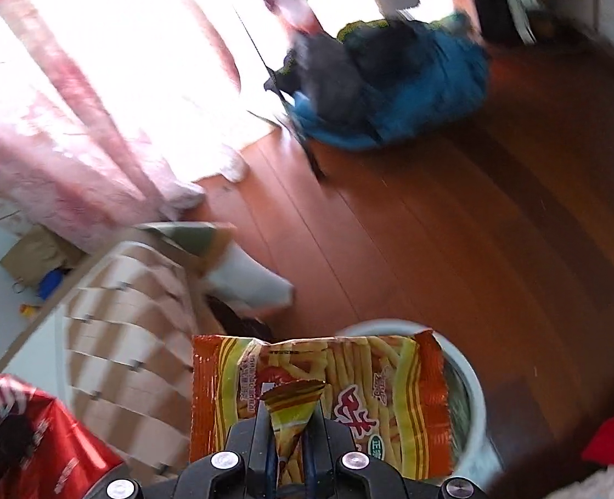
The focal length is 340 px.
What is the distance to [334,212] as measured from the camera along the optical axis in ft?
2.97

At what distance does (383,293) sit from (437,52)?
0.66m

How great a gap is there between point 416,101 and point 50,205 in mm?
1031

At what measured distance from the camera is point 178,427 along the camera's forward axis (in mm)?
293

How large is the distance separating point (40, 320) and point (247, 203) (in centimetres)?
70.9

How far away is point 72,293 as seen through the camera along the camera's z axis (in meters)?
0.44

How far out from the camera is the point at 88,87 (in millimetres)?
680

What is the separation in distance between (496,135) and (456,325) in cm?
60.1

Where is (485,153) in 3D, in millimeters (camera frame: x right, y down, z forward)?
(499, -289, 837)

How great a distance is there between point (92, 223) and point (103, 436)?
80.3 centimetres

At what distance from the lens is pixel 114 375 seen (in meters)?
0.33

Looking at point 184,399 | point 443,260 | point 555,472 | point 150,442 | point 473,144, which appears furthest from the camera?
point 473,144

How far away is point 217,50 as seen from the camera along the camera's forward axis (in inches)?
34.00

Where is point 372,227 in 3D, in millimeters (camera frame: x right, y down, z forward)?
(163, -57, 842)

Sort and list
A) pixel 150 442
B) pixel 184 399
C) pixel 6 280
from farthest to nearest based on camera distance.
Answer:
1. pixel 6 280
2. pixel 184 399
3. pixel 150 442

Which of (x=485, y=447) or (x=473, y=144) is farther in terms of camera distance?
(x=473, y=144)

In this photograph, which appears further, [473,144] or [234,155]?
[234,155]

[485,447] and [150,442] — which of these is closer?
[150,442]

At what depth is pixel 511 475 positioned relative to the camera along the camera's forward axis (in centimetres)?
44.9

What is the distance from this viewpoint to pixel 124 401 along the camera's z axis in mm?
305

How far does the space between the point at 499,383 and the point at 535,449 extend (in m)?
0.16

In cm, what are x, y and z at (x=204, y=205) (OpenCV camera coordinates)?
(-34.7, -15.8, 112.7)

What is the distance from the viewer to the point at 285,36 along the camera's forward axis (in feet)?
3.04
